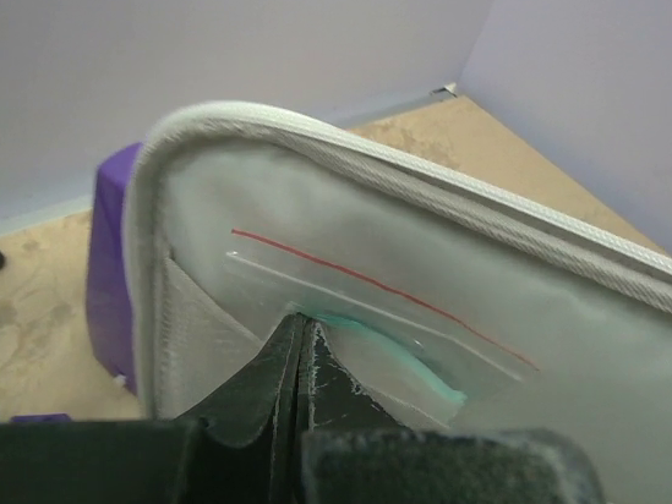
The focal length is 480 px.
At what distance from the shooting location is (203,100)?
0.51 m

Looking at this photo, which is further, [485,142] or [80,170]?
[485,142]

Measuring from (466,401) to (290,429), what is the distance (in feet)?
0.35

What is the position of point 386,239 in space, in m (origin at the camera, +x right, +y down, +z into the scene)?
(0.014, -0.004, 0.132)

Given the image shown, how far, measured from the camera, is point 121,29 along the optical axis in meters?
0.41

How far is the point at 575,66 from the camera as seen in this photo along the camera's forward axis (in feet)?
2.17

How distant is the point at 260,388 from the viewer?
0.09 meters

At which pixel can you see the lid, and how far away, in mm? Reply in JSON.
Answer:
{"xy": [110, 258], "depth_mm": 277}

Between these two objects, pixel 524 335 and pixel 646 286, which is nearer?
pixel 646 286

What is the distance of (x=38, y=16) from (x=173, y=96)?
139mm

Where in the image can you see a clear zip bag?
[420,332]

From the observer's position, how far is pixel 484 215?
0.12m

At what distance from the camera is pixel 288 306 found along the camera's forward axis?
0.512 feet

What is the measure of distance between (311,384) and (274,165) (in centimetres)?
6.1

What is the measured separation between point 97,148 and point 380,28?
0.37 m

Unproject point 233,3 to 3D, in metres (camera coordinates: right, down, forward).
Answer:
(-0.100, -0.242, 0.458)

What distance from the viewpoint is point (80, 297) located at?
0.41m

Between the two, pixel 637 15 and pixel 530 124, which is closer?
pixel 637 15

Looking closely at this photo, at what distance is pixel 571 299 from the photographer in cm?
12.9
